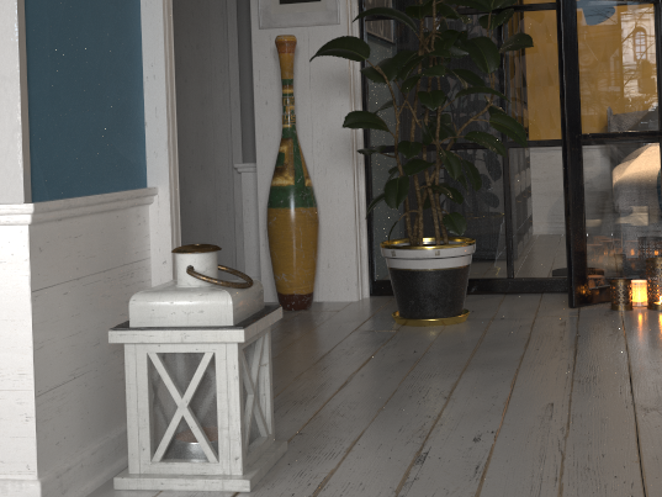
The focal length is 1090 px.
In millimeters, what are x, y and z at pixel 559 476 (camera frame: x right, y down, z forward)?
(457, 453, 2227)

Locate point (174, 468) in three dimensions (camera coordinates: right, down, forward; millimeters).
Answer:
(-314, 439, 2291)

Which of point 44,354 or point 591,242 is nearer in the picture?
point 44,354

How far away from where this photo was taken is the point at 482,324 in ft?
13.0

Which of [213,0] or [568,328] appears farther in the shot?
[213,0]

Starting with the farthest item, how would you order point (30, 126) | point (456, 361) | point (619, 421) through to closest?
point (456, 361) → point (619, 421) → point (30, 126)

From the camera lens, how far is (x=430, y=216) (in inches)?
186

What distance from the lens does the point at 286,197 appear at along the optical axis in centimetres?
439

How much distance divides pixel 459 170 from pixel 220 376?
1.89 m

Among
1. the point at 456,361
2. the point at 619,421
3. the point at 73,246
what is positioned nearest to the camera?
the point at 73,246

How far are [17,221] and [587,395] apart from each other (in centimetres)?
154

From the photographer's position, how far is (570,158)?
411 cm

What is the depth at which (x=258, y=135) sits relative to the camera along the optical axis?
471cm

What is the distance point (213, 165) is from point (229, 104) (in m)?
0.30

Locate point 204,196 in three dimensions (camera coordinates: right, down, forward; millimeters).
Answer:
(-598, -247, 5190)

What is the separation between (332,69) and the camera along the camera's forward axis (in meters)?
4.60

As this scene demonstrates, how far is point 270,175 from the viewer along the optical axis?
4712mm

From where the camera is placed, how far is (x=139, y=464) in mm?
2307

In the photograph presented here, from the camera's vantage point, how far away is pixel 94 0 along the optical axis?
234 cm

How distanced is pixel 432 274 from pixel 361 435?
142 cm

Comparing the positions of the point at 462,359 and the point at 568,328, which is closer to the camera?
the point at 462,359

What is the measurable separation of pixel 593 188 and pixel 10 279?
2.66m

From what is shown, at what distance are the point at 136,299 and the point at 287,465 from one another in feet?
1.60
